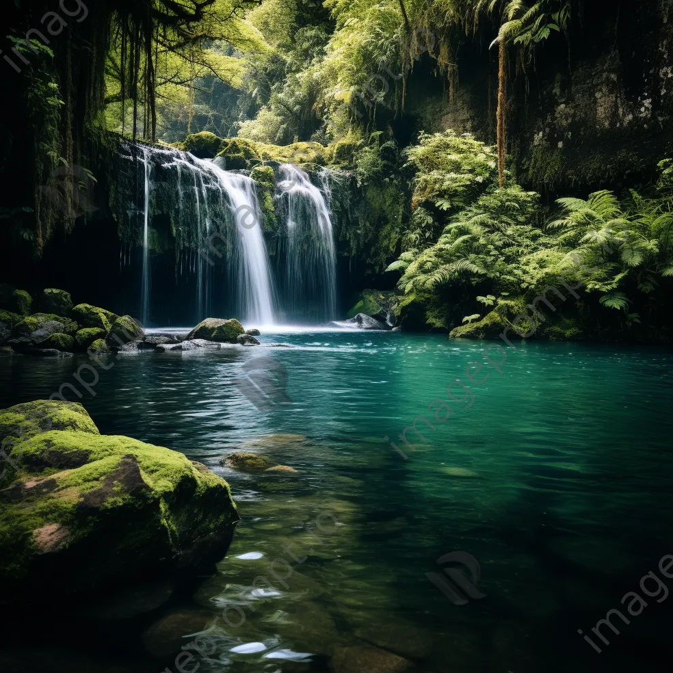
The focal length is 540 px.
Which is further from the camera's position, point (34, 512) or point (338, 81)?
point (338, 81)

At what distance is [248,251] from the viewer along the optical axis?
21252mm

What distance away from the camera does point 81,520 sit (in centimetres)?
259

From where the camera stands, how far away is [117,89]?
19088 millimetres

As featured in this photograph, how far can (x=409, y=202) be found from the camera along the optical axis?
896 inches

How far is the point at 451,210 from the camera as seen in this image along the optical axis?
20.4m

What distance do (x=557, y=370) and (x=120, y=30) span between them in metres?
8.98

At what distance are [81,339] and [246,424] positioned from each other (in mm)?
8375

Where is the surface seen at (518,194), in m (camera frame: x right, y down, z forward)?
(6.24, -4.86, 18.42)

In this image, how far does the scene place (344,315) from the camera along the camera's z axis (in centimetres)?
2423

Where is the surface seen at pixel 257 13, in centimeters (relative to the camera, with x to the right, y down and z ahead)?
(-479, -1959, 3270)

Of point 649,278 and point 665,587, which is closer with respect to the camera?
point 665,587

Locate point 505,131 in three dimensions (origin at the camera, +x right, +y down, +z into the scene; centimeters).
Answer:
(626, -761, 2000)

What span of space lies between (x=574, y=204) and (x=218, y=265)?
41.6ft

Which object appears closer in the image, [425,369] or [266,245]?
[425,369]

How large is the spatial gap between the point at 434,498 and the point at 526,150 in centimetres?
1857

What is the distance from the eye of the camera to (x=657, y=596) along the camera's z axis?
2586 mm

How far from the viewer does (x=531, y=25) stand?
1741 centimetres

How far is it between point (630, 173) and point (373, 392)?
43.1ft

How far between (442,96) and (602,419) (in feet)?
65.4

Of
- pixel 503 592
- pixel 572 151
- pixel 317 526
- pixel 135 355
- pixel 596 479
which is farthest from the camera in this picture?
pixel 572 151

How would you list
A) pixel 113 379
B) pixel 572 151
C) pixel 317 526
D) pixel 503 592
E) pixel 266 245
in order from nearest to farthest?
pixel 503 592, pixel 317 526, pixel 113 379, pixel 572 151, pixel 266 245

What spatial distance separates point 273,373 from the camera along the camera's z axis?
32.4ft
